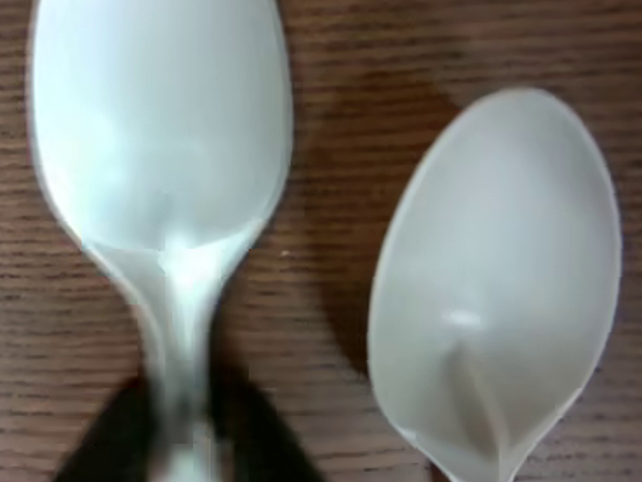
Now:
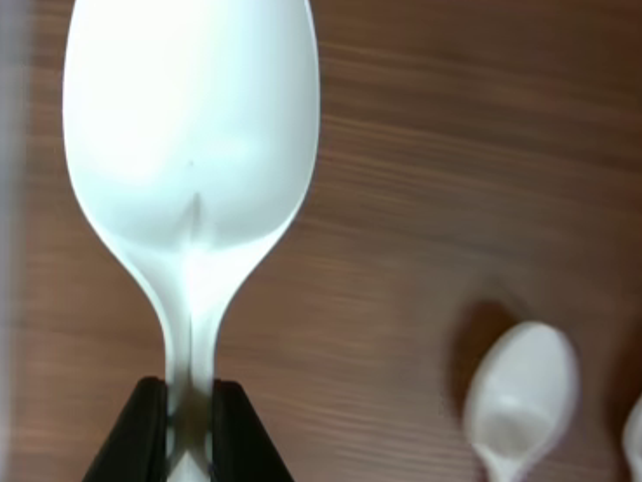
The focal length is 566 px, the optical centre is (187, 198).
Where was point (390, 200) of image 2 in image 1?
out of view
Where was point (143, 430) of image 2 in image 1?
on the gripper
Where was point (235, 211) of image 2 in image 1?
moved
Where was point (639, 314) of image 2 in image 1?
out of view
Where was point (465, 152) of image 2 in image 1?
out of view
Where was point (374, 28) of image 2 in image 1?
out of view
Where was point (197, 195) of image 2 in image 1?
moved
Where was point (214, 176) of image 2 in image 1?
moved
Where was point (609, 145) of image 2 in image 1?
out of view
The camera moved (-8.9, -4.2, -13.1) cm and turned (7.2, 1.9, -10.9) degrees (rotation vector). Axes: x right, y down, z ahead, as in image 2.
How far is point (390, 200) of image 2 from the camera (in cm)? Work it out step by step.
Same point in image 1: out of view, so can't triangulate
Depth by eye ≈ 21.4 cm
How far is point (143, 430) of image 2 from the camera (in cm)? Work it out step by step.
Same point in image 1: it moves with the camera, so can't triangulate
Depth by eye ≈ 7.2 cm
